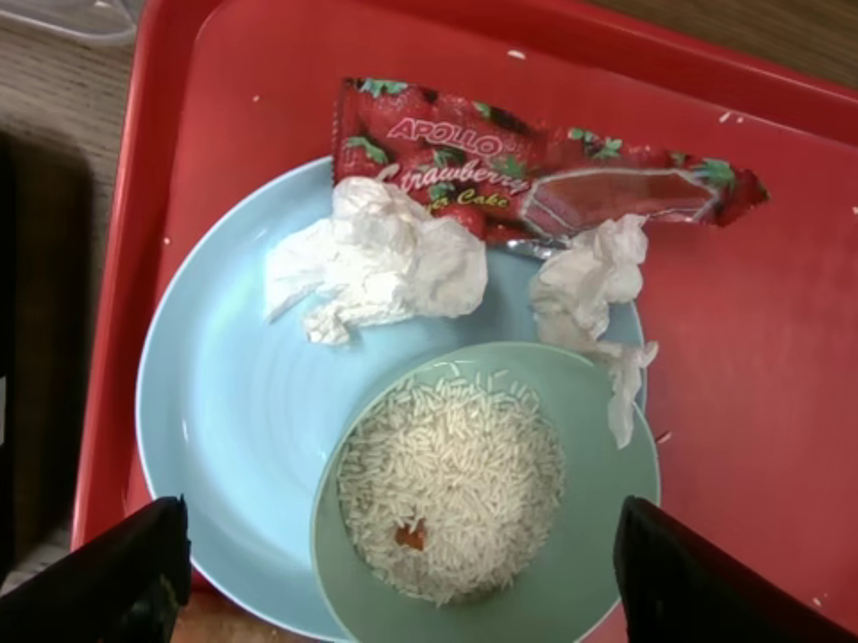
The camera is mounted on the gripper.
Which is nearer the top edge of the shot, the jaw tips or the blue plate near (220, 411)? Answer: The blue plate near (220, 411).
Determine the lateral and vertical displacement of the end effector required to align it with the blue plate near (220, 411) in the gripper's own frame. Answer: 2.6 inches to the left; 1.9 inches down.
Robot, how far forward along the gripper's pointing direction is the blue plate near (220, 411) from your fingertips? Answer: 4.1 inches.
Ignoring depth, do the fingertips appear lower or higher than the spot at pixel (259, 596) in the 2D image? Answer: Higher.
